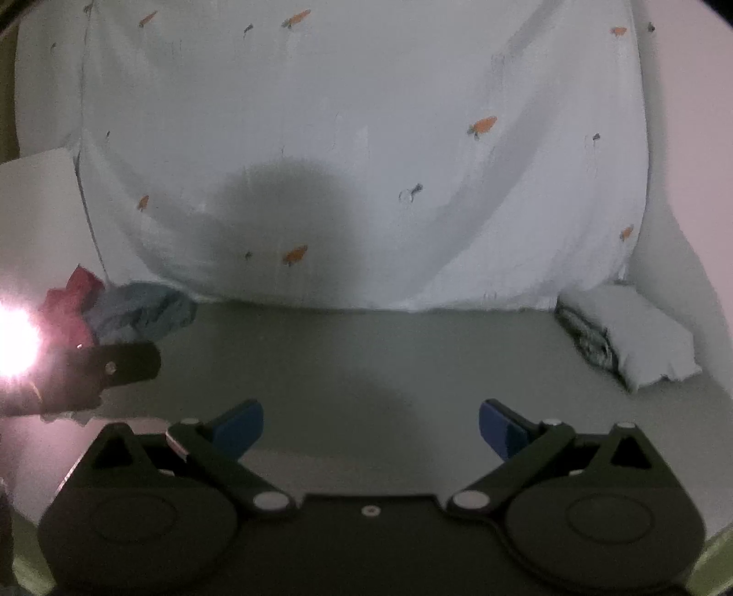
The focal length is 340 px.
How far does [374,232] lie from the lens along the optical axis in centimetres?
76.5

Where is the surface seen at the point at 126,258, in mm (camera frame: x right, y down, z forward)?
(-743, -186, 812)

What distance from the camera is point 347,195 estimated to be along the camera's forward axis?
72.1 cm

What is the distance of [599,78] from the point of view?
530 millimetres

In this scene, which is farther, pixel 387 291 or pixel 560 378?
pixel 387 291

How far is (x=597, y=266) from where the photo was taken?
740 millimetres

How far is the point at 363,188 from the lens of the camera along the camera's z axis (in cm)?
71.1

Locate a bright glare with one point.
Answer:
[14,339]

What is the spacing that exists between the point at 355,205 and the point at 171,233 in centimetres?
50.7

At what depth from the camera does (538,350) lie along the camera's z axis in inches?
28.52

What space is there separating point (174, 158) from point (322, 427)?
2.374ft

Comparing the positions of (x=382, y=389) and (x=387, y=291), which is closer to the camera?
(x=382, y=389)

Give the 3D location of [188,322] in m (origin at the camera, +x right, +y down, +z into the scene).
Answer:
(-0.521, 0.007, 0.858)

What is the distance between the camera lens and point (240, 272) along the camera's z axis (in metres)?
0.84

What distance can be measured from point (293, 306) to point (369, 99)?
0.56m

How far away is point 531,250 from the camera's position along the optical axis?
75.7cm

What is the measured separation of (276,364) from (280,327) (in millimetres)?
165
